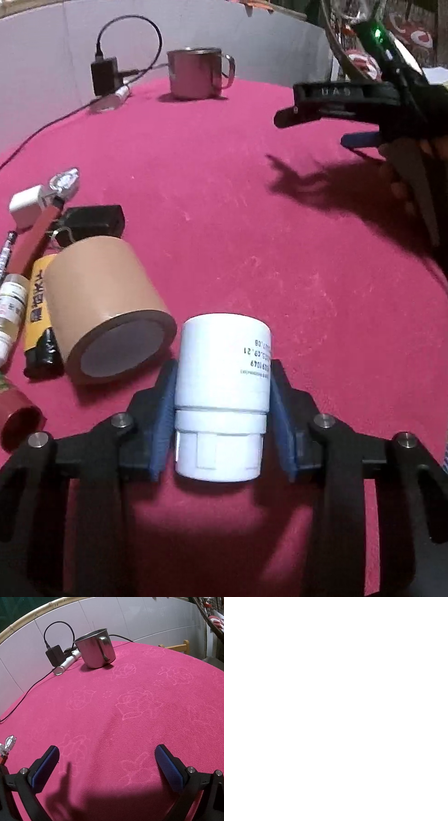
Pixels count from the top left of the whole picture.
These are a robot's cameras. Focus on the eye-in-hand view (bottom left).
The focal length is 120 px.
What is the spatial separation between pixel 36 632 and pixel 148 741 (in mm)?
494

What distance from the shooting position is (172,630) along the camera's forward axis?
0.66 m

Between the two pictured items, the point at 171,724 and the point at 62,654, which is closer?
the point at 171,724

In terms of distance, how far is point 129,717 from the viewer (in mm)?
153

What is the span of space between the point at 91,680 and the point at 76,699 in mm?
62

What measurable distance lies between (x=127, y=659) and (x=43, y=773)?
0.926 feet

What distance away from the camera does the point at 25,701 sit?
31.4cm

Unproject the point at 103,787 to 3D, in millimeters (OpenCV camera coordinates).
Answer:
(-8, 81, 99)

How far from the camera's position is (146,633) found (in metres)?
0.56

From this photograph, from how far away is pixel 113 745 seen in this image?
131mm

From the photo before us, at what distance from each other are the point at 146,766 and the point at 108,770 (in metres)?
0.04

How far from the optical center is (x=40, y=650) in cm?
34.0

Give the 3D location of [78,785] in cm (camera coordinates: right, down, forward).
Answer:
(-3.8, 8.8, 10.5)

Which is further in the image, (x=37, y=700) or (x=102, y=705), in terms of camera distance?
(x=37, y=700)

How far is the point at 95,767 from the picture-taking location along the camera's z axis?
0.385ft

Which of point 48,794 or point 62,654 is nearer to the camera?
point 48,794

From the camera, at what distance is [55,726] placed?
0.18 m
